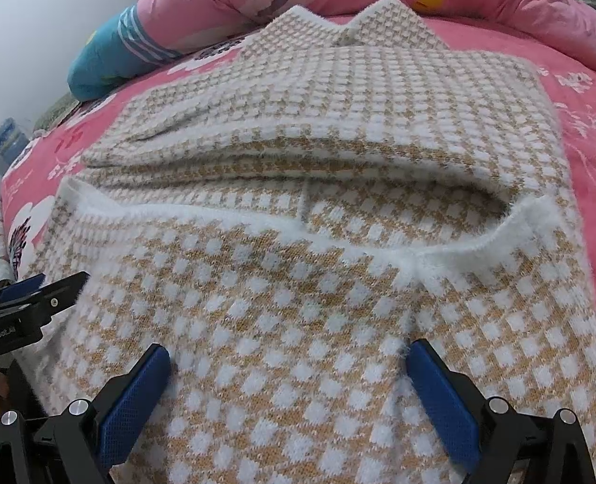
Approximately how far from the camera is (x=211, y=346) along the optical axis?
108 millimetres

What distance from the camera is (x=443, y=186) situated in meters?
0.138

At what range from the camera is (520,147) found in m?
0.121

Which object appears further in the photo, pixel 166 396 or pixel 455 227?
pixel 455 227

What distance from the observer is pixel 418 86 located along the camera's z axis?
0.568ft

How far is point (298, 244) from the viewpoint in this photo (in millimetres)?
118

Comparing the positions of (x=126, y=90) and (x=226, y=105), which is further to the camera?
(x=126, y=90)

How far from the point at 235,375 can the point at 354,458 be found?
53mm

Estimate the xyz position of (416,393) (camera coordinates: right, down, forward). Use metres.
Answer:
(0.043, 0.053, 0.089)

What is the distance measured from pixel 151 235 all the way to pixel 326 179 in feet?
0.326

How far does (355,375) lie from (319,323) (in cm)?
2.4

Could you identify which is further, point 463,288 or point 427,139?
point 427,139

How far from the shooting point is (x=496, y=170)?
11.4cm

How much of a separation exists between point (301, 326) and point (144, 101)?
31.8 centimetres

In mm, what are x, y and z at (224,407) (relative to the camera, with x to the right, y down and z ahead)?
(-27, 60, 93)

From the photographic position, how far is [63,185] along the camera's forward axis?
8.90 inches

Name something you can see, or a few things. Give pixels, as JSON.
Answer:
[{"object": "quilt", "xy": [503, 6]}]

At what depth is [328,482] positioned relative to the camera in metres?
0.069
